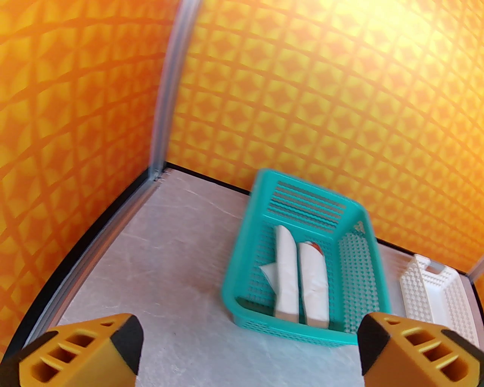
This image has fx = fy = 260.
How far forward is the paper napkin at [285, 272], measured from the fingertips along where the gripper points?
25.0 centimeters
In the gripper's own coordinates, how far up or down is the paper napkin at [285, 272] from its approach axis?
21.4 centimeters down
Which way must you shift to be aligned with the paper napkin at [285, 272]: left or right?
Right
